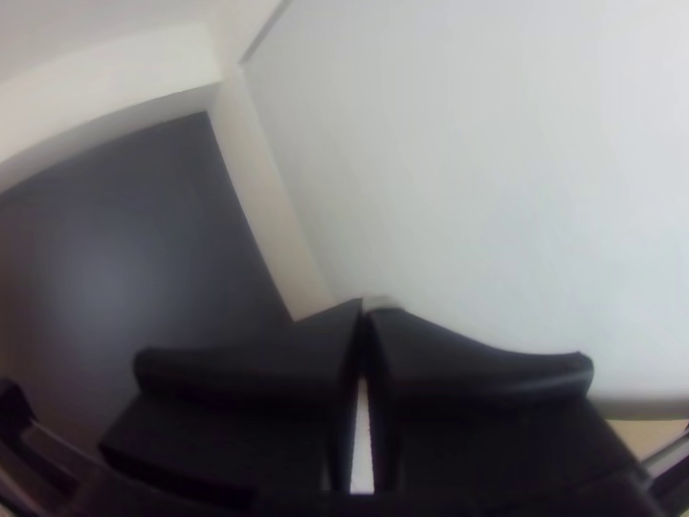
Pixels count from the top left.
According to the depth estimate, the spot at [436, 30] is 0.52 m from the camera.
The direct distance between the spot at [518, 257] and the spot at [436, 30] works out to 0.50 m.
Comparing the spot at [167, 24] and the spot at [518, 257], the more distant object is the spot at [167, 24].
